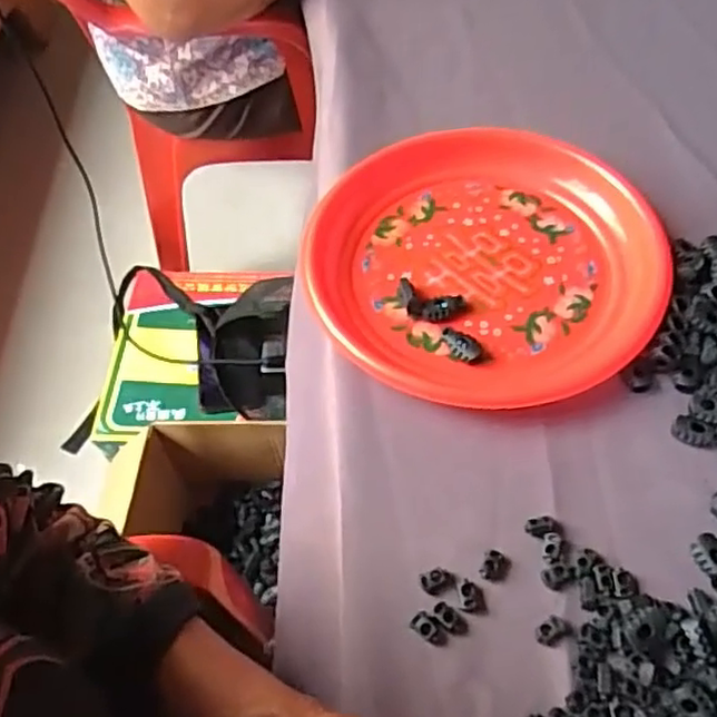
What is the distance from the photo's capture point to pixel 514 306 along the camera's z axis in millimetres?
469

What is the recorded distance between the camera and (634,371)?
0.433 m

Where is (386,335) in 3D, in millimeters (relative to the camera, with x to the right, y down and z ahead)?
(18, -15, 472)

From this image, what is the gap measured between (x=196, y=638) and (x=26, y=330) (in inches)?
37.18

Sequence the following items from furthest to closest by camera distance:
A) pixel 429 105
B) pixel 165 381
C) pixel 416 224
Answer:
pixel 165 381 > pixel 429 105 > pixel 416 224

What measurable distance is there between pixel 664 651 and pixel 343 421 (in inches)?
8.08

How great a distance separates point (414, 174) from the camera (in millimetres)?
535

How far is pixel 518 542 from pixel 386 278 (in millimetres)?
195

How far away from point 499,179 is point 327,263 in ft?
0.459

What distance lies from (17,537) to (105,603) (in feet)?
0.167

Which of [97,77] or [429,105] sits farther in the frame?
[97,77]

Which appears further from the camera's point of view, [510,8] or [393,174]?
[510,8]

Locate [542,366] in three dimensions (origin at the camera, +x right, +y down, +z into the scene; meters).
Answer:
(0.111, 0.005, 0.440)

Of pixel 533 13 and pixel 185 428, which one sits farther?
pixel 185 428

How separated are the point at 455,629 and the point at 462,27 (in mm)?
550

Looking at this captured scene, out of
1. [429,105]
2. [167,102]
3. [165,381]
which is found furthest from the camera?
[165,381]

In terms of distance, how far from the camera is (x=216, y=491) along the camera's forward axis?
979 millimetres

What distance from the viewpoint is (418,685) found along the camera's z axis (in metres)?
0.356

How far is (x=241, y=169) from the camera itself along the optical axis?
1315mm

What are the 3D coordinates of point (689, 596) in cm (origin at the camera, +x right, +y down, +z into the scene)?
(16.5, 11.8, 36.5)

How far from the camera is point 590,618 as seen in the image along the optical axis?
14.26 inches

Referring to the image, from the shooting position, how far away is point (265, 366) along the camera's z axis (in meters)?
0.924

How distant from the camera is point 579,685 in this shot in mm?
346
